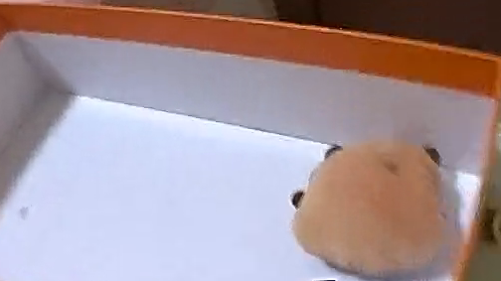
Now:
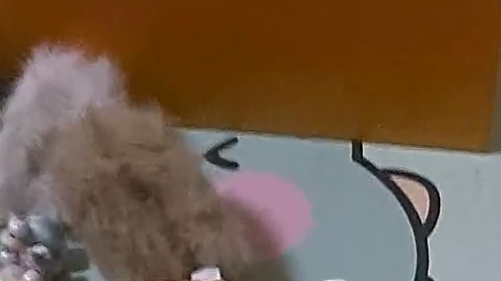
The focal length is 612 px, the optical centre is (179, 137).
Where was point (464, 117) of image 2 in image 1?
out of view
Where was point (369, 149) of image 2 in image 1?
out of view
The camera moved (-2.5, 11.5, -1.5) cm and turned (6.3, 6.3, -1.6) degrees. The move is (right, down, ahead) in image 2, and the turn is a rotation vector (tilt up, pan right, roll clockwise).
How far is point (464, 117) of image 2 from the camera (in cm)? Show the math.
Match in image 1: out of view, so can't triangulate
Estimated depth ≈ 17.3 cm
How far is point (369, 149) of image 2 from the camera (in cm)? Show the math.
Match in image 1: out of view, so can't triangulate
Estimated depth ≈ 19.3 cm
